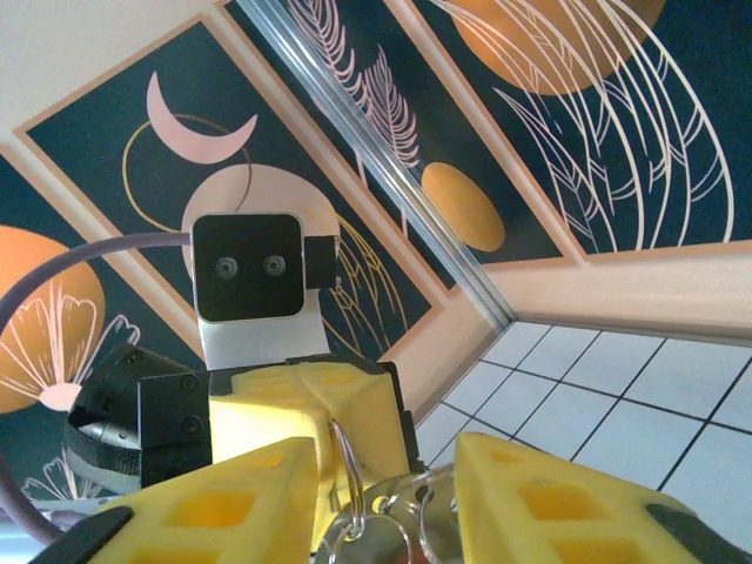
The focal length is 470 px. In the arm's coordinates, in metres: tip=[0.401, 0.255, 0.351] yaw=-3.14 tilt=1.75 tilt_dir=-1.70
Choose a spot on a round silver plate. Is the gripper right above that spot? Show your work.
Round silver plate: at (394, 534)
Spot straight below the gripper: below the picture
Error right in the picture ≈ -0.014 m
Error up in the picture ≈ 0.008 m
Picture right, in the arm's axes = (cos(yaw), sin(yaw)) = (cos(-3.14), sin(-3.14)) = (-1.000, -0.002)
Picture up, in the arm's axes = (-sin(yaw), cos(yaw)) = (0.002, -1.000)
Move = error right × picture right + error up × picture up = -0.014 × (-1.000, -0.002) + 0.008 × (0.002, -1.000) = (0.014, -0.008) m
New position = tip + move = (0.401, 0.255) + (0.014, -0.008) = (0.415, 0.247) m
Length of the move = √(0.014² + (-0.008)²) = 0.016 m
Lined up (within 0.02 m)? 0.016 < 0.02, so yes
